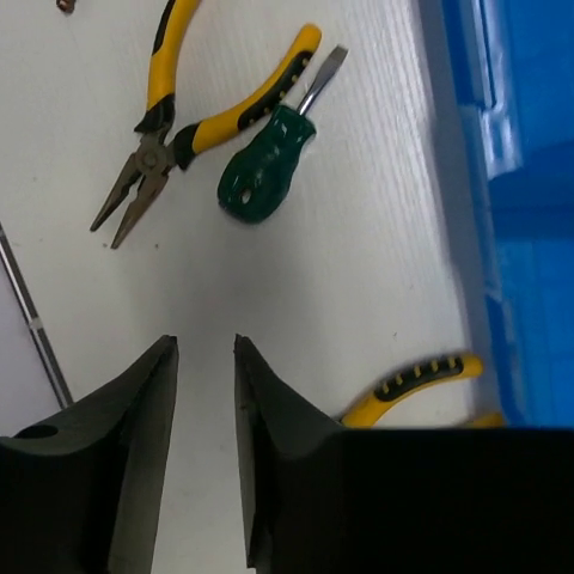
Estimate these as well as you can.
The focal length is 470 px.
1. Should the hand be moved left or right to match up with the green screwdriver @ 261,182?
Right.
2. find the forward offset of the green screwdriver @ 261,182 from the fingertips along the tool axis
In inches, please.
About 4.2 inches.
